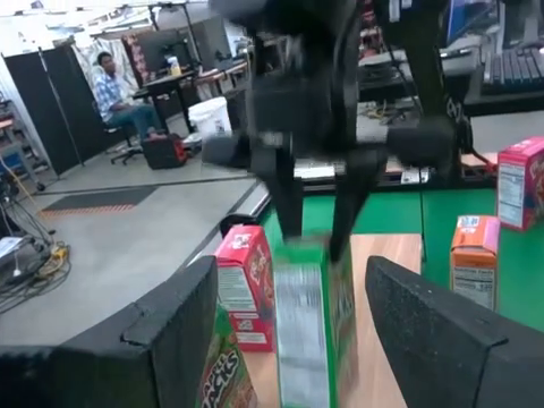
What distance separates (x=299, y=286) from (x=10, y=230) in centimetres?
365.7

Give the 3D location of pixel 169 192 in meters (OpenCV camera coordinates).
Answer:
(-1.054, -0.121, 3.733)

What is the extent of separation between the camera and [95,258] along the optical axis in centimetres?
277.3

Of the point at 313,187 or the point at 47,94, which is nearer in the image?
the point at 313,187

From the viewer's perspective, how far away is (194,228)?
2.876m

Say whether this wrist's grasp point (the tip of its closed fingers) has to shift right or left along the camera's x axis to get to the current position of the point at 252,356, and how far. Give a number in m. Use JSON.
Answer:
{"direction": "left", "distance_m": 0.029}

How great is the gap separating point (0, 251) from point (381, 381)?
349.7cm

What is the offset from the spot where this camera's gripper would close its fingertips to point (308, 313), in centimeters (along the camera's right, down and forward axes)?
(1.9, 5.4, 14.0)

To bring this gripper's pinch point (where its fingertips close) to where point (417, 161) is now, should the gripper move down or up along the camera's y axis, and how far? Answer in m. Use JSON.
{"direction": "up", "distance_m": 0.047}

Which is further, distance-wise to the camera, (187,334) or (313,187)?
(313,187)

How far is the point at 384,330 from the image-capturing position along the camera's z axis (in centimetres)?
9.4

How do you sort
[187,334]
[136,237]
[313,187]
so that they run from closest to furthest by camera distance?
[187,334] → [313,187] → [136,237]

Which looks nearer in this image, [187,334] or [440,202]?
[187,334]

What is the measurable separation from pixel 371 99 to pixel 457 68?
243mm

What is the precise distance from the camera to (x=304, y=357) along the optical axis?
0.253 meters

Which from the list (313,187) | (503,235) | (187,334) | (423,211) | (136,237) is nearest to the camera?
(187,334)

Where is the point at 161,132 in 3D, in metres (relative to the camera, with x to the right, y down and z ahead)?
(-1.459, -0.947, 4.794)

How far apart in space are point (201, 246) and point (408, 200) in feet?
6.678

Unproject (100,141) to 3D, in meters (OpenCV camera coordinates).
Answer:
(-2.700, -0.987, 5.666)

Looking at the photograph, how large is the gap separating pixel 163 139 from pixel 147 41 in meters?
1.144

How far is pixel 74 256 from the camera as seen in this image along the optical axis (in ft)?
9.532

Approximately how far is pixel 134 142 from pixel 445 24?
566.2 centimetres

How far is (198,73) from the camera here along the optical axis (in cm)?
472.7

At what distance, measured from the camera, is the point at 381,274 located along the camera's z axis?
0.096 metres

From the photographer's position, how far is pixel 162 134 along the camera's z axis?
14.826 feet

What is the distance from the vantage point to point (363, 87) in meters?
1.140

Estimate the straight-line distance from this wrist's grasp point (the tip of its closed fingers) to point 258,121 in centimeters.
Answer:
14.3
